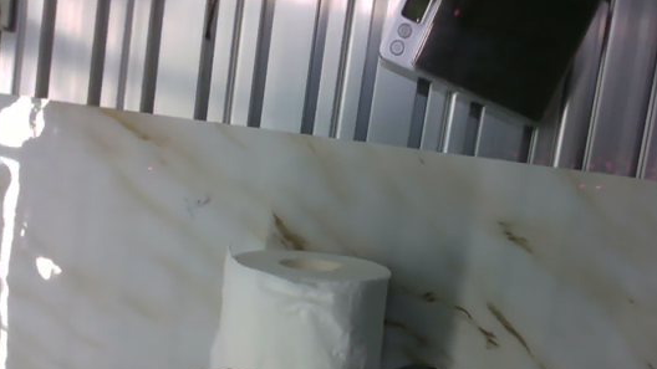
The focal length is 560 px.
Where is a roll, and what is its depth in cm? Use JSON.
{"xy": [302, 318], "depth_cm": 32.4}
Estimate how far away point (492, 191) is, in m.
0.410
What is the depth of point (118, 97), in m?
0.418
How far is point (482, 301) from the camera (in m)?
0.417
